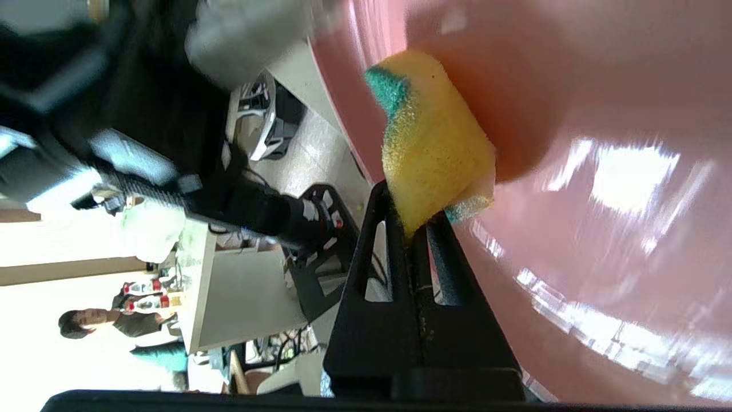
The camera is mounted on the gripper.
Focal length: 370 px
the surface at (267, 203) depth = 53 cm
extra camera distance the surface at (145, 234) compared to the surface at (269, 198) = 100 cm
the surface at (139, 227) distance from lens = 153 cm
camera-to-surface at (250, 137) distance = 237 cm
